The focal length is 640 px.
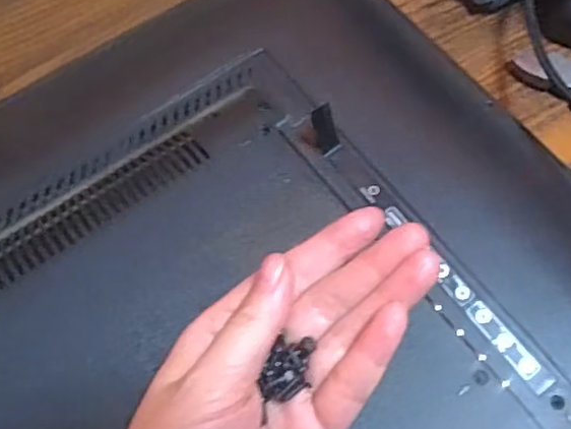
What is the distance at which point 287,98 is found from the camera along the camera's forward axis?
1.063 feet

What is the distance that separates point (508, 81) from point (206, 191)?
208 mm

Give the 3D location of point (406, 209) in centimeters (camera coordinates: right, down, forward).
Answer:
(5.8, -0.2, 30.1)

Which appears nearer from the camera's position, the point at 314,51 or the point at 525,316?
the point at 525,316

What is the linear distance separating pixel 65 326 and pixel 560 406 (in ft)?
0.68

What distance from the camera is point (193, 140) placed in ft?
0.99

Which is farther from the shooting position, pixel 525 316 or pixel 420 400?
pixel 525 316

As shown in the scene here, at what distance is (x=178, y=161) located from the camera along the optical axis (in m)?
0.29

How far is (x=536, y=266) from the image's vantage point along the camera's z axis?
286 millimetres

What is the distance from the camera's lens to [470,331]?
0.27 meters

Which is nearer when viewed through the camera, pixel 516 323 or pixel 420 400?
pixel 420 400

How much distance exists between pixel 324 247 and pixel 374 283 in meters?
0.02

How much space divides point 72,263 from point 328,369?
0.12 m

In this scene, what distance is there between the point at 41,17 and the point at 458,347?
0.33 m

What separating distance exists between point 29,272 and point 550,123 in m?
0.29

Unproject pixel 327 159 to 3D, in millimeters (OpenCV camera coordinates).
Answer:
(21, -26, 306)

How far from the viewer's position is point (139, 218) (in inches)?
11.15

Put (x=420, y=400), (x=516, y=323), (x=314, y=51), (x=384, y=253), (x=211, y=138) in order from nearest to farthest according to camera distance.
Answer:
(x=384, y=253) < (x=420, y=400) < (x=516, y=323) < (x=211, y=138) < (x=314, y=51)

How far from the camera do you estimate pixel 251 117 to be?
0.998 feet

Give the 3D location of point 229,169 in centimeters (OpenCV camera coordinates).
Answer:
(-2.4, -1.9, 28.9)

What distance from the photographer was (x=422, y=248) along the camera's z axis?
0.21 m

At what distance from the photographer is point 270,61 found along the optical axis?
342 millimetres

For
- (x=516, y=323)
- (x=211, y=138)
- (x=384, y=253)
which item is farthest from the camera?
(x=211, y=138)
